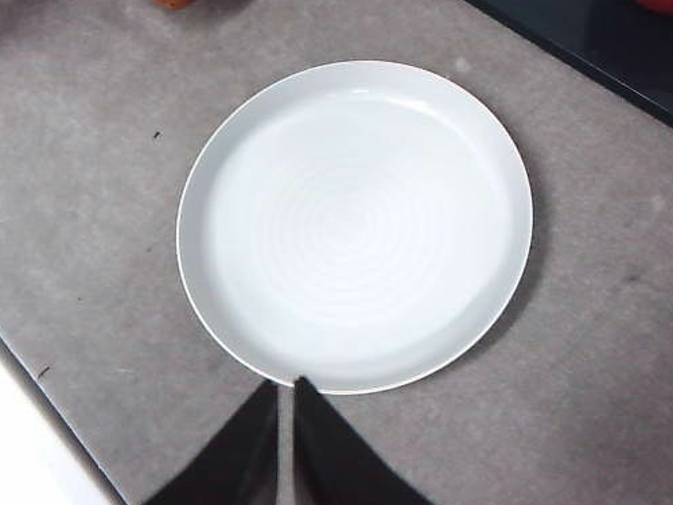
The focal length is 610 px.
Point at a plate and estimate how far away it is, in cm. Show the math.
Pixel: (354, 224)
Endpoints: (176, 227), (530, 227)
Span in the image = 530 − 176 = 354 px
Physical span ≈ 18.3 cm
Distance from the camera = focal length × physical span / span in the image = 610 × 18.3 / 354 = 31.5 cm
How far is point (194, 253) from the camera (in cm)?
33.4
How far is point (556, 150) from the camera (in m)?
0.32
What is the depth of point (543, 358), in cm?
28.8
